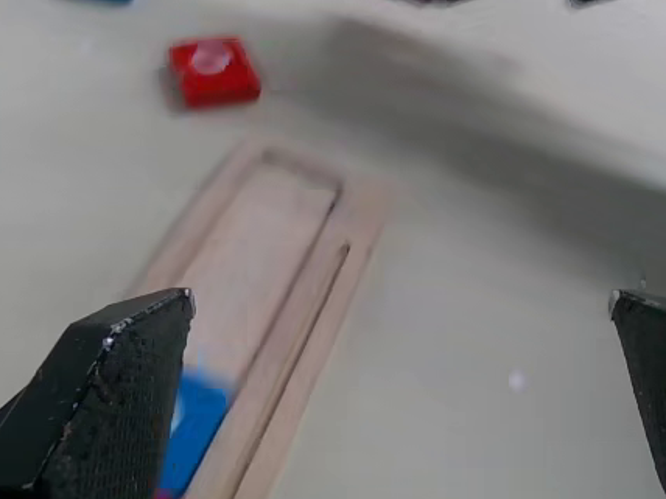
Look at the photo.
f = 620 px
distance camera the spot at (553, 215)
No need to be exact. about 228 millimetres
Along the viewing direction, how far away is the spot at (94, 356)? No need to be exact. about 69 millimetres
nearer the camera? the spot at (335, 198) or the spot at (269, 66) the spot at (335, 198)
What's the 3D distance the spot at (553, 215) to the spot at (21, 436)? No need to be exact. about 204 millimetres
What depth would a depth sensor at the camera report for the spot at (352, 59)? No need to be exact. about 257 millimetres
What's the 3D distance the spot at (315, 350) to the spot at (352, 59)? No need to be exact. about 137 millimetres
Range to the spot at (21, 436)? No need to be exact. about 61 millimetres
